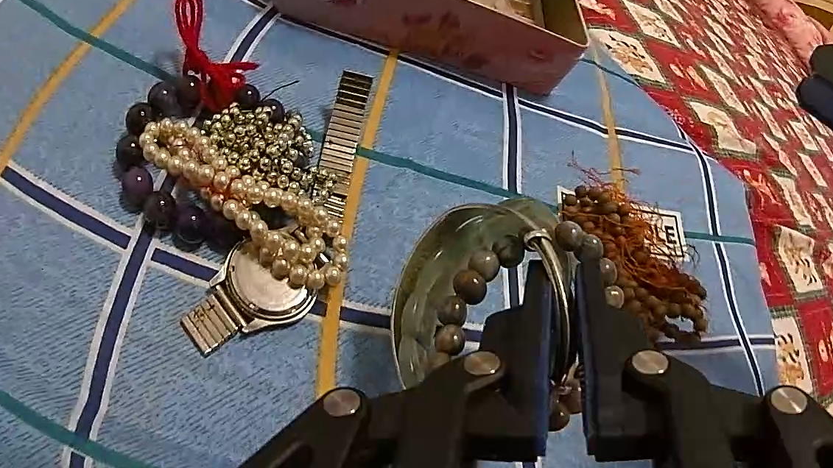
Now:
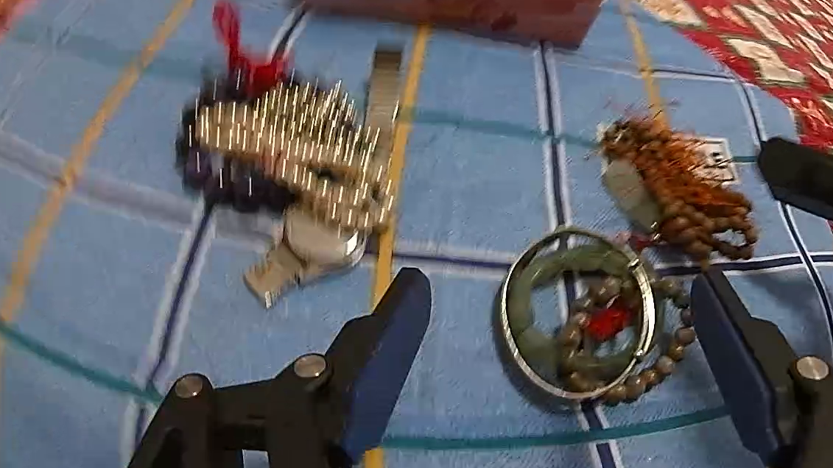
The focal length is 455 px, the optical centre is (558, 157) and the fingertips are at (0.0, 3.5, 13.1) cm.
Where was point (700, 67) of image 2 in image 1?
[662, 132]
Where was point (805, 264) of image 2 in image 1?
[743, 346]
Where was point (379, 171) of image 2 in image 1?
[334, 215]
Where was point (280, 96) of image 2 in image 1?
[235, 120]
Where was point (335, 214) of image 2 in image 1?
[284, 261]
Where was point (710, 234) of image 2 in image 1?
[661, 318]
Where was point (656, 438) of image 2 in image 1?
out of view
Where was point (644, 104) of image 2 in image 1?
[605, 167]
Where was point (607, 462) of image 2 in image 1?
out of view
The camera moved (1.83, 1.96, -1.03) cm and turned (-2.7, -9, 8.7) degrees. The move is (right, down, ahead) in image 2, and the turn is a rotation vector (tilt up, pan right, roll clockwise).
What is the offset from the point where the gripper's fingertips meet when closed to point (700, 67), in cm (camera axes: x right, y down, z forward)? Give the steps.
Match in image 1: (662, 132)
Lens distortion: too large to triangulate
Estimated depth ≈ 33.8 cm
Right of the camera ≈ 11.0 cm
Down from the camera ≈ -7.0 cm
Offset = (right, down, depth) − fingertips = (11.0, -7.0, 33.8) − (0.0, 3.5, 13.1) = (11.0, -10.5, 20.7) cm
Would the fingertips close on that exact spot? no
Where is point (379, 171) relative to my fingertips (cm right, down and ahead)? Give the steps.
Match in image 1: (334, 215)
Lens distortion: too large to triangulate
Estimated depth ≈ 17.6 cm
Right of the camera ≈ -7.3 cm
Down from the camera ≈ 0.6 cm
Offset = (right, down, depth) − fingertips = (-7.3, 0.6, 17.6) − (0.0, 3.5, 13.1) = (-7.3, -2.9, 4.5) cm
Would the fingertips close on that exact spot? no
